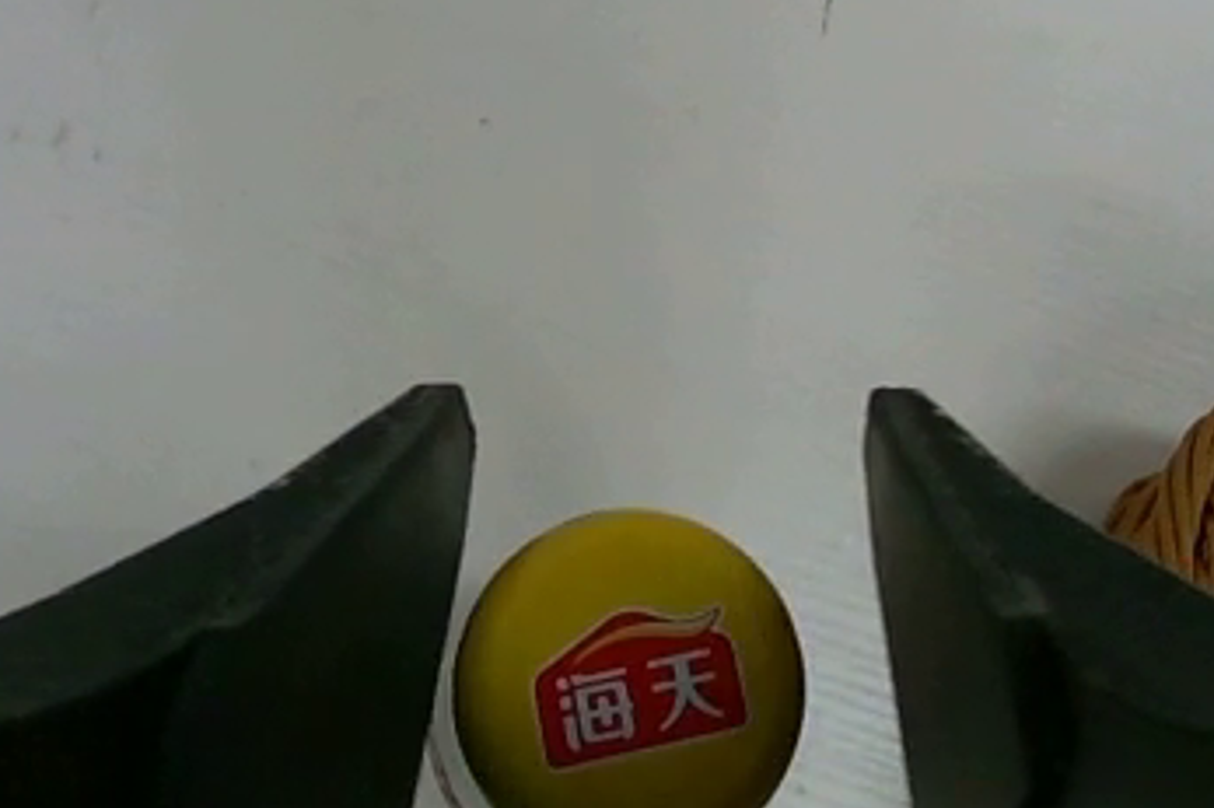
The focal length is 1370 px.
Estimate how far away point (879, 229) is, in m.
0.35
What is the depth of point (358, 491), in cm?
10.9
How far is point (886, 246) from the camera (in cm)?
35.0
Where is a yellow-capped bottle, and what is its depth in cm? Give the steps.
Location: (617, 729)
Edge pixels: (449, 696), (802, 696)
Span in pixels = 802 − 449 = 353 px
True span ≈ 3.3 cm
Distance = focal length × true span / span in pixels = 1370 × 3.3 / 353 = 12.8 cm
